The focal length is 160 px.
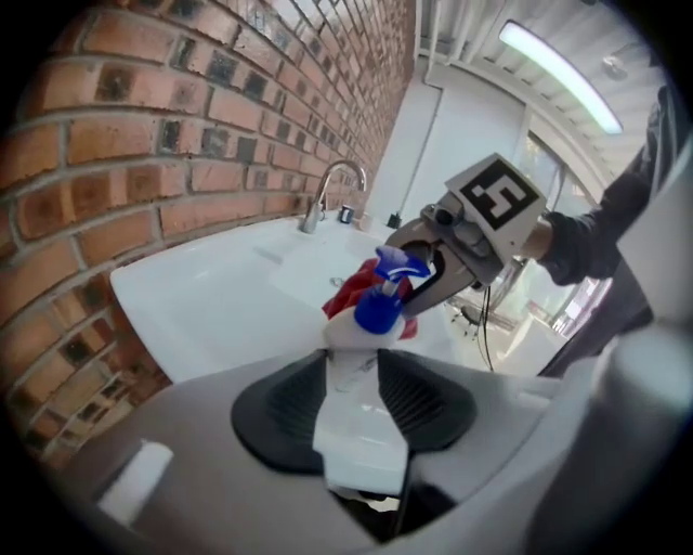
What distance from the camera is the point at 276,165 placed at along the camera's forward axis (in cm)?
34.1

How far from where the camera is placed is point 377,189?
1620 mm

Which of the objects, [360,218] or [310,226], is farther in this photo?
[360,218]

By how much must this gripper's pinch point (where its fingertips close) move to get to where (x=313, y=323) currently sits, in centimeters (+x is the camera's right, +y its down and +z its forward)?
(-6.4, 2.6, 14.6)

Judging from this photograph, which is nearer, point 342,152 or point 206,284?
point 206,284

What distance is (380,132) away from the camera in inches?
39.84

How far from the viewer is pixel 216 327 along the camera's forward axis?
17.6 cm

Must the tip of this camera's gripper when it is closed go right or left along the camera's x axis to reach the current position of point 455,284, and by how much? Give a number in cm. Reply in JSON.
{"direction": "right", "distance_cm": 9.3}

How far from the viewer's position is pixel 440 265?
155mm

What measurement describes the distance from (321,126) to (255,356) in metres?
0.616

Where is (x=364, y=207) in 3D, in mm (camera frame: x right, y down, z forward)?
(175, -728, 1694)

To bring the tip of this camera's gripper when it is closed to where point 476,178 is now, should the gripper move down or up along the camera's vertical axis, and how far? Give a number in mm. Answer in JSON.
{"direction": "up", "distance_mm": 139}

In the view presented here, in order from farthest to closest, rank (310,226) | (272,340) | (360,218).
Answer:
(360,218), (310,226), (272,340)

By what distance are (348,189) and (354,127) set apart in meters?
0.369

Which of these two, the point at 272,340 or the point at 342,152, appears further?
the point at 342,152

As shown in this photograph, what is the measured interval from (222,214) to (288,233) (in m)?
0.219

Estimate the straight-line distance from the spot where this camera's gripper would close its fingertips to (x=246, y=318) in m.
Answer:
0.187

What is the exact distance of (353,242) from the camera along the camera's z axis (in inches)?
31.89

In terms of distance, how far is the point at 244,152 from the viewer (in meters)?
0.241

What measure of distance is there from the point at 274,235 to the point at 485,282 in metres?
0.452

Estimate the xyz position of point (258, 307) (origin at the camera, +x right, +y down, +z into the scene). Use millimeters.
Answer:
(-142, 52, 237)

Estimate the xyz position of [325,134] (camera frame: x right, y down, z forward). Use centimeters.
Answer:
(-7.8, -47.5, 45.3)

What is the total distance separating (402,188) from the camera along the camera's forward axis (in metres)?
1.560

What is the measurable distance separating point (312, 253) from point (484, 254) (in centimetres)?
42.4

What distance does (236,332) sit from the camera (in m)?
0.187

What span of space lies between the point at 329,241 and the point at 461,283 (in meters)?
0.511

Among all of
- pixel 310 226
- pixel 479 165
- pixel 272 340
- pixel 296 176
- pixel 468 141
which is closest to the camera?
pixel 479 165
